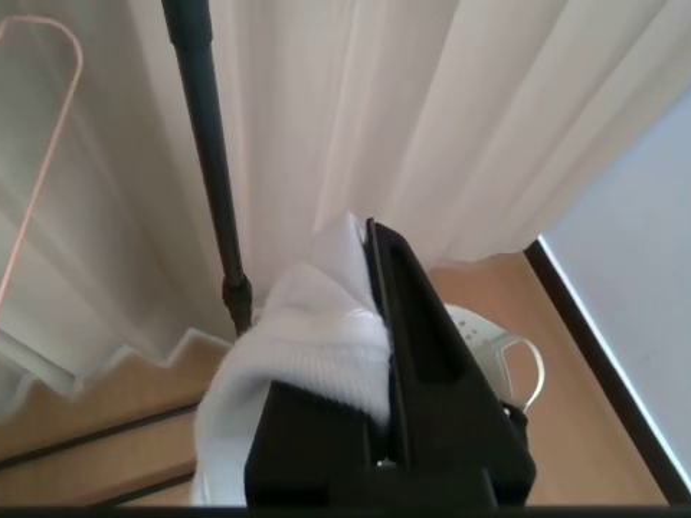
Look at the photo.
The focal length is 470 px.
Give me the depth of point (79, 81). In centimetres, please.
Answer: 53.3 cm
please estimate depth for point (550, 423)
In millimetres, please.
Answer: 1386 mm
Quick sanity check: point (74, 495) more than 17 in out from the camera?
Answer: Yep
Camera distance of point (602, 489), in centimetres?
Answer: 132.4 cm
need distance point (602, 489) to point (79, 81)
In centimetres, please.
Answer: 156.6 cm
